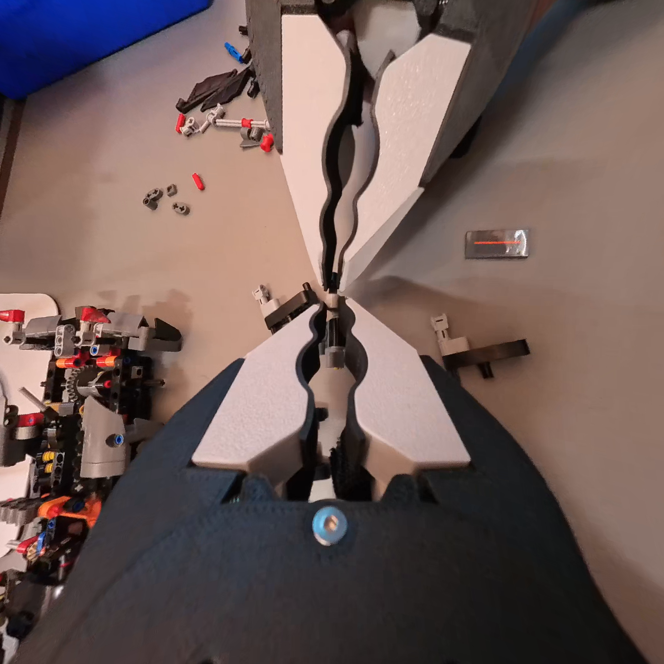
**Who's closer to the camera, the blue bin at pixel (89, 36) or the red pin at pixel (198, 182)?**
the red pin

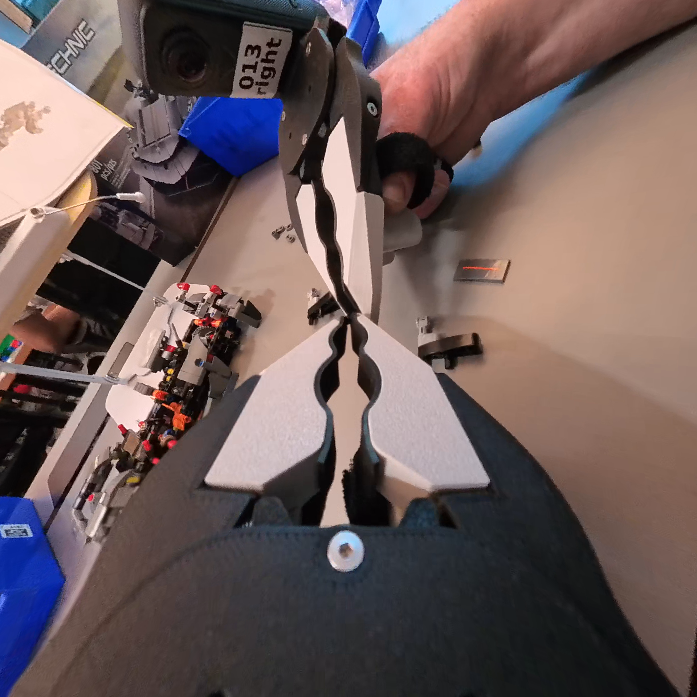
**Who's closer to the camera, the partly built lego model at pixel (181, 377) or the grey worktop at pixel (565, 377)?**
the grey worktop

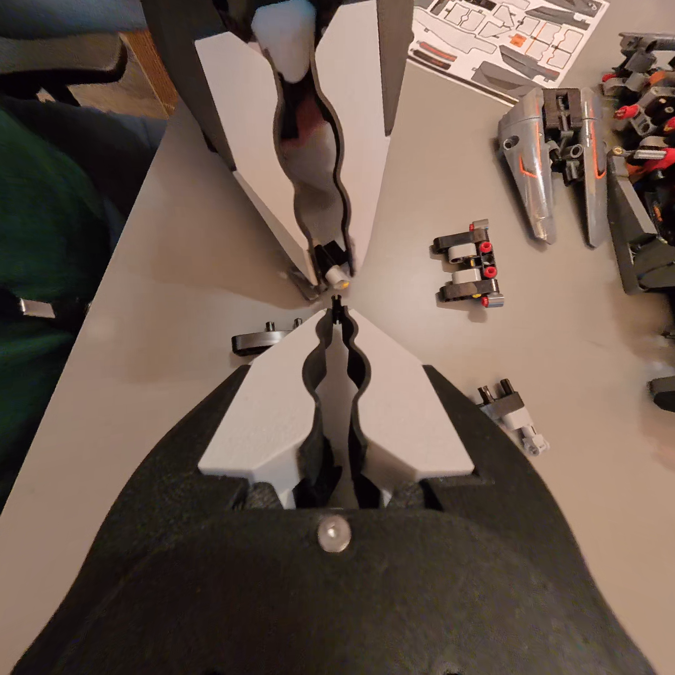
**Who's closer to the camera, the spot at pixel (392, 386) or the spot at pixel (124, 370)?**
the spot at pixel (392, 386)

